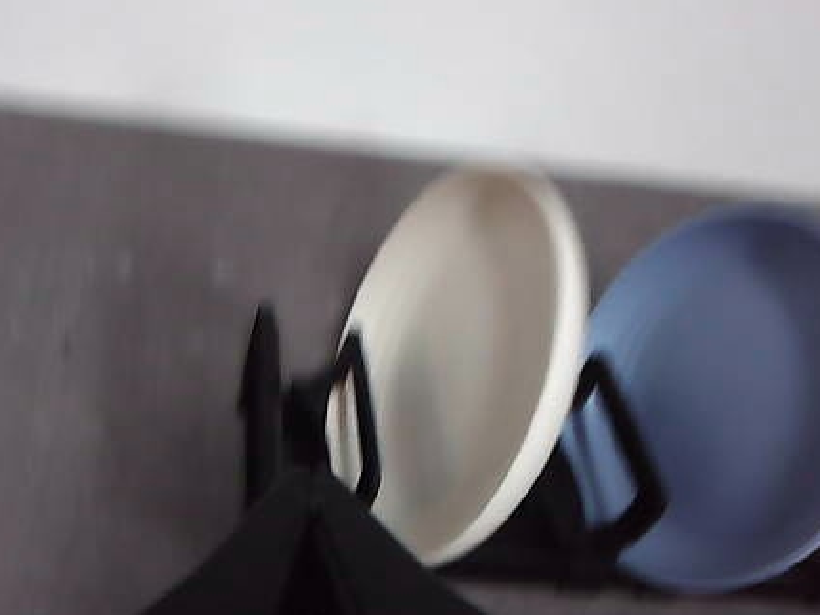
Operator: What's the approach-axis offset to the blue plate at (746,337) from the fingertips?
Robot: 0.32 m.
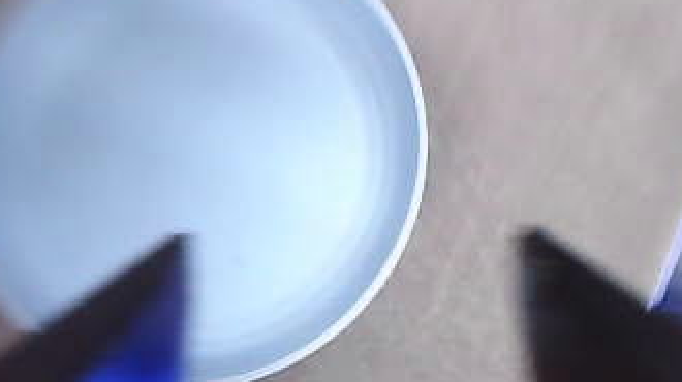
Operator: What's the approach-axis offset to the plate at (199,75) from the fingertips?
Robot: 0.29 m.
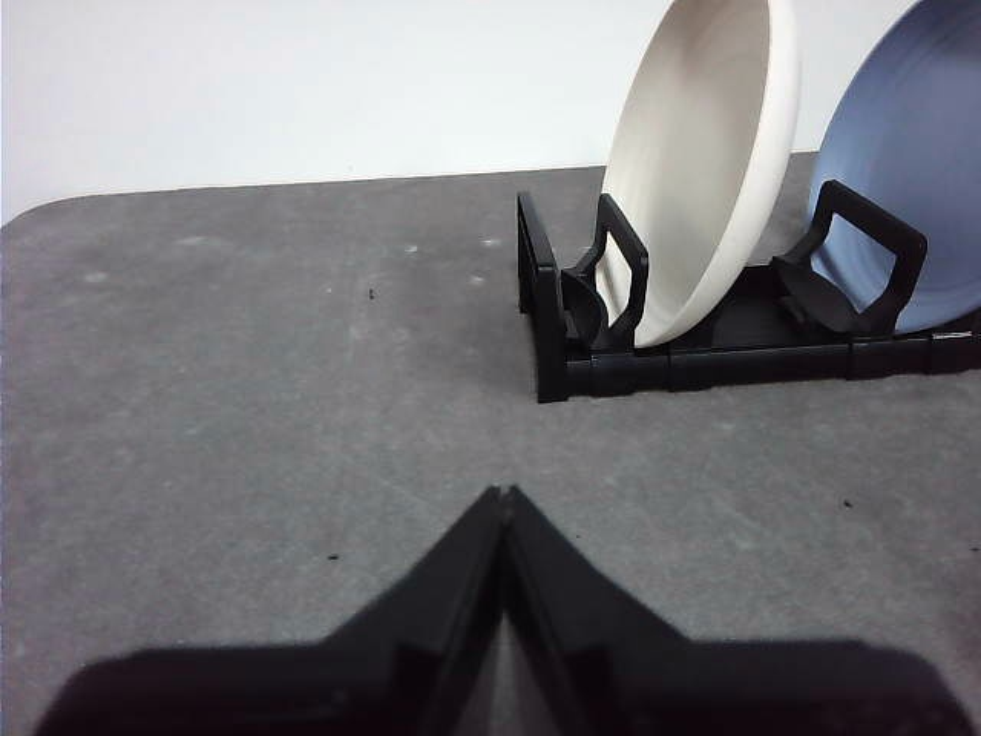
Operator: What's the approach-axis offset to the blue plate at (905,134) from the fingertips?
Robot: 0.35 m.
